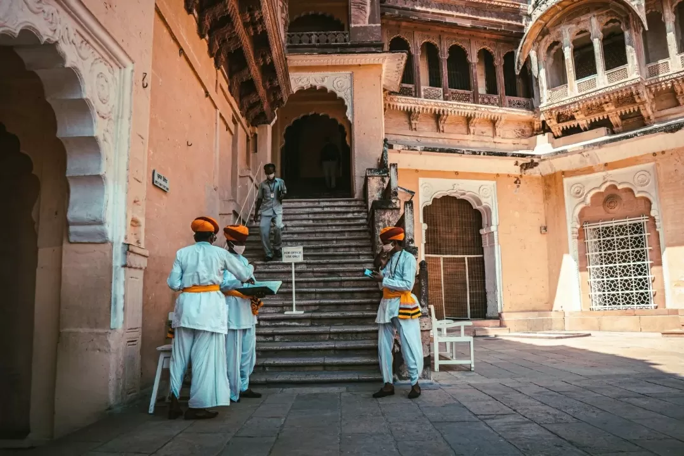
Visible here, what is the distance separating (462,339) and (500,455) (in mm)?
3771

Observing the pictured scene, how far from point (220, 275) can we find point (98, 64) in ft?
7.37

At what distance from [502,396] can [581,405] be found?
2.43ft

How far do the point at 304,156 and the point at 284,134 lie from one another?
2.40m

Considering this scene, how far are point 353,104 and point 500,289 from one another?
6.97m

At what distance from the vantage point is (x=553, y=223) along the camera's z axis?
15883 mm

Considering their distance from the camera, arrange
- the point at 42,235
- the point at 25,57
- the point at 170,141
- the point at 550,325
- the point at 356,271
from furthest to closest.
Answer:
the point at 550,325
the point at 356,271
the point at 170,141
the point at 42,235
the point at 25,57

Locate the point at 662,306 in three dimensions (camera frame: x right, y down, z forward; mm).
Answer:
(8588, 2111, 13633)

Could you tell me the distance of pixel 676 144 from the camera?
44.5ft

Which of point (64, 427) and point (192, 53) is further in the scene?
point (192, 53)

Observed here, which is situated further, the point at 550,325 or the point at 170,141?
the point at 550,325

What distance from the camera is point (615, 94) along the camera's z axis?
14.1 meters

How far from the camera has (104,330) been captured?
181 inches

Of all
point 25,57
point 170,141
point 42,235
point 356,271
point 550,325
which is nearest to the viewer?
point 25,57

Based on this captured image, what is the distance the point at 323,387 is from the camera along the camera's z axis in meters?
5.72

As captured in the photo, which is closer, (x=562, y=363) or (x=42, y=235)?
(x=42, y=235)

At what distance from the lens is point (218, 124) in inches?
371

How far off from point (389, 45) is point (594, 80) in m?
6.08

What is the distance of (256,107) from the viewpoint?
12.2 metres

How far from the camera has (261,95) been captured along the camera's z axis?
11.6 m

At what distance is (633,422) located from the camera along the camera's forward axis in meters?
4.04

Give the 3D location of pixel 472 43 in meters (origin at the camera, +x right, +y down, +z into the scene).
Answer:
(4.14, -5.85, 16.12)

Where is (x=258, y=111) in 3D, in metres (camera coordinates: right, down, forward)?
(-2.03, -2.84, 12.42)
